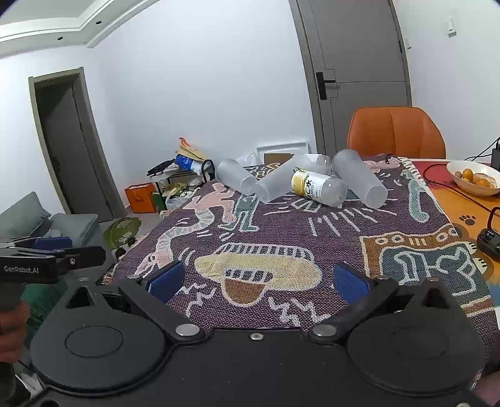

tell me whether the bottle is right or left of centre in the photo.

Right.

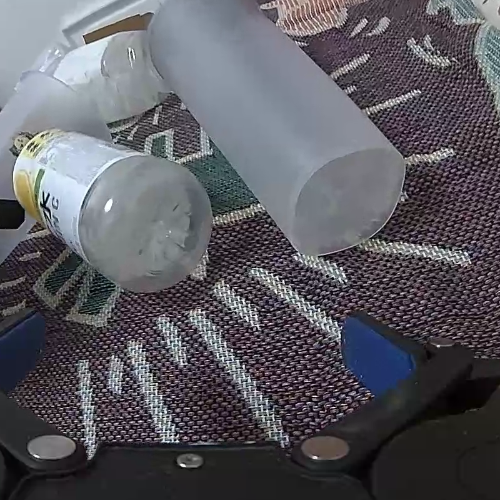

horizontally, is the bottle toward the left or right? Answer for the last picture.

Left.

